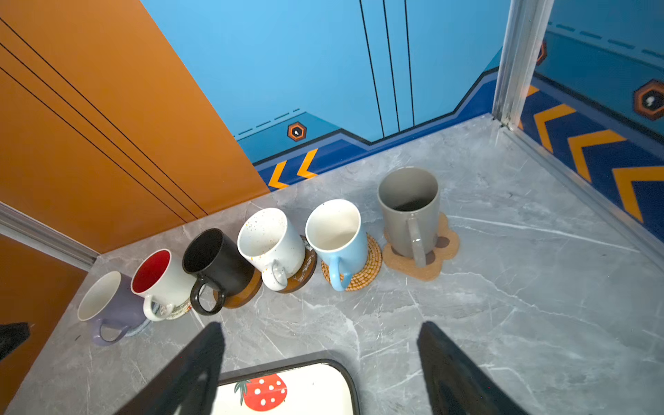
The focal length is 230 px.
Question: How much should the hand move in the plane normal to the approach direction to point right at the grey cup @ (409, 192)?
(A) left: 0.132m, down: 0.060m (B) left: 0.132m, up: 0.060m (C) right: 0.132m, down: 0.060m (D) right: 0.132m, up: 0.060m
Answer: C

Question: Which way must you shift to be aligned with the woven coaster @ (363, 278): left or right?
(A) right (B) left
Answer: A

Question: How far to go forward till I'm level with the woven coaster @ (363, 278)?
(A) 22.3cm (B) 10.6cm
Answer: A

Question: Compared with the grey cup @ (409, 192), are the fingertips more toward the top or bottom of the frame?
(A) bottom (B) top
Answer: A

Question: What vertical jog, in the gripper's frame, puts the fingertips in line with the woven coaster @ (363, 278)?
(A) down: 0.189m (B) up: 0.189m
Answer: A

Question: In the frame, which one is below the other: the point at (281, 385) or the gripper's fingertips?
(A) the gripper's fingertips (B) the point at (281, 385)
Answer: B

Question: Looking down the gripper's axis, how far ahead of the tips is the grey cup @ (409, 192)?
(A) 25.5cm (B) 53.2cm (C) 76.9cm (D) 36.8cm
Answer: A

